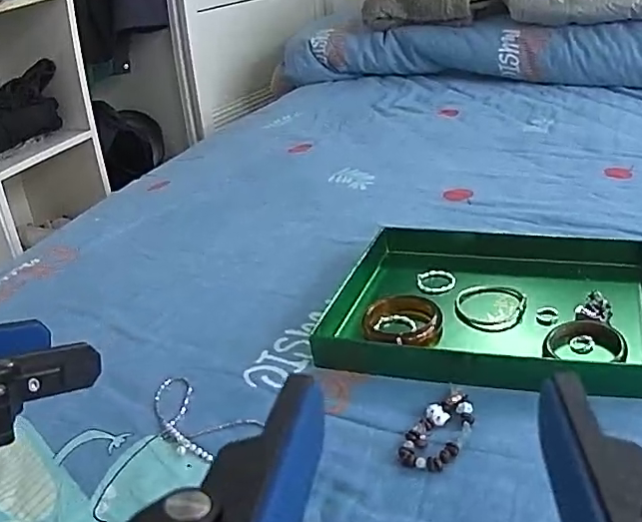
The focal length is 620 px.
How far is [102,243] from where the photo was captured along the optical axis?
35.22 inches

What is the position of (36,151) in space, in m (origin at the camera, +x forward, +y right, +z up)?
(1.414, -0.728, 0.260)

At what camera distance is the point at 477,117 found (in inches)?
45.41

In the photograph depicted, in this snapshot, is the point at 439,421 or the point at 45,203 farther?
the point at 45,203

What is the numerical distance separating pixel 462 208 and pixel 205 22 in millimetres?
1214

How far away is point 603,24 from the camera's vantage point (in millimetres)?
1235

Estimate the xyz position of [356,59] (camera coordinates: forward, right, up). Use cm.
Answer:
(154.8, 8.5, 52.7)

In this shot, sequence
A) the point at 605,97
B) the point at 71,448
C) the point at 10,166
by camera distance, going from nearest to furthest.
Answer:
the point at 71,448 → the point at 605,97 → the point at 10,166

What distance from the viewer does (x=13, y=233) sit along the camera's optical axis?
1.268 metres

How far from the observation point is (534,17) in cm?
130.2

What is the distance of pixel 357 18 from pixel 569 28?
0.616 m

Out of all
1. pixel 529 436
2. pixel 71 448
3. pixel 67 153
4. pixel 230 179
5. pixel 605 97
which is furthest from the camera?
pixel 67 153

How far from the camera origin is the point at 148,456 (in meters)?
0.485

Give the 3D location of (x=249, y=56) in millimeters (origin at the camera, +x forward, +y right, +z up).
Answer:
(1882, -245, 646)

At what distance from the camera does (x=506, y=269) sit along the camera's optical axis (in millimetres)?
639

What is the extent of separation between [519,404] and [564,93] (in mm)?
1018

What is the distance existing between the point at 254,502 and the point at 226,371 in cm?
49.2

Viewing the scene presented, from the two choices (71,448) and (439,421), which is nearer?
(439,421)

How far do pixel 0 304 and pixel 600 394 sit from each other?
75.0 cm

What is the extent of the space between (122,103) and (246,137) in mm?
820

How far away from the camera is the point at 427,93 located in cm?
137.1

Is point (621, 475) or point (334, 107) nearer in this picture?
point (621, 475)

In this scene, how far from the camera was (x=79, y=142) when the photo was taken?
148.0cm
